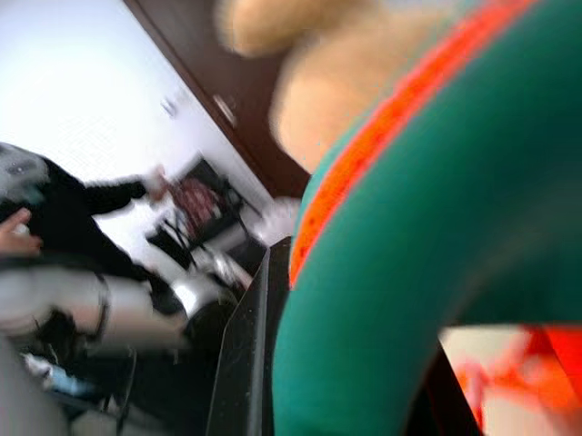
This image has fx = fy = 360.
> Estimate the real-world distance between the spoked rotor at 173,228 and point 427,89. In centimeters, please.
spoked rotor not visible
> Give the depth of the teal strap at 427,246 relative to the camera. In centimeters, please.
5.5 centimeters
